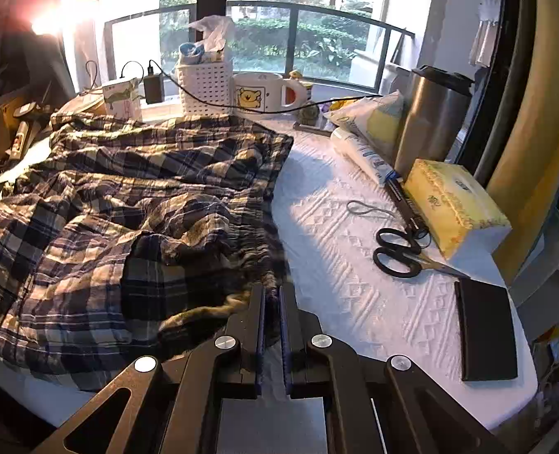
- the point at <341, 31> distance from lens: 1.592 metres
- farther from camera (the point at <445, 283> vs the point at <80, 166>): the point at <80, 166>
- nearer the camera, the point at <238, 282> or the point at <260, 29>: the point at <238, 282>
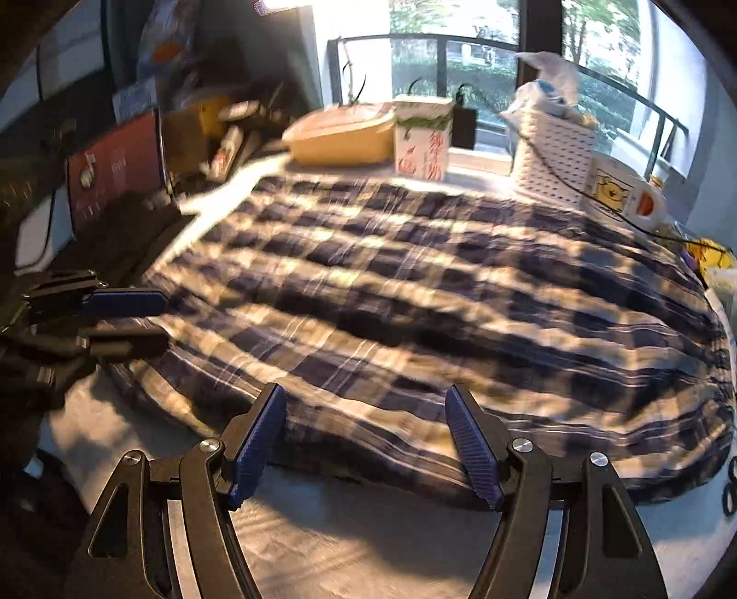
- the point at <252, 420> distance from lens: 0.087 metres
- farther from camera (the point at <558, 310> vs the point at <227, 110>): the point at <227, 110>
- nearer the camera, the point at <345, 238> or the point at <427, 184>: the point at <345, 238>
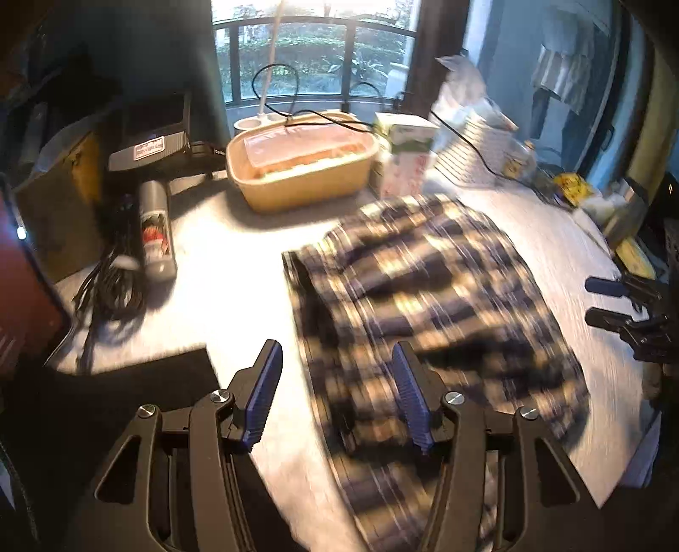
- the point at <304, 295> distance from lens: 0.203 metres
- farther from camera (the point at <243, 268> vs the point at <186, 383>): the point at <243, 268>
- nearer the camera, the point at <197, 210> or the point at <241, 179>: the point at <241, 179>
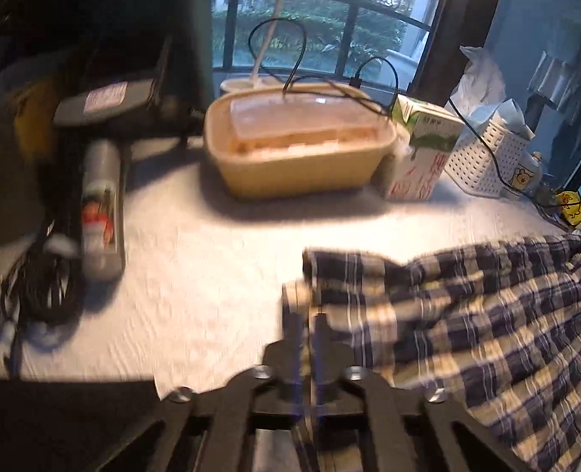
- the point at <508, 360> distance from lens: 0.126 metres
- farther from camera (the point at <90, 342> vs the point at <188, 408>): the point at <90, 342>
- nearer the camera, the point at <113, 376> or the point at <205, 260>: the point at <113, 376>
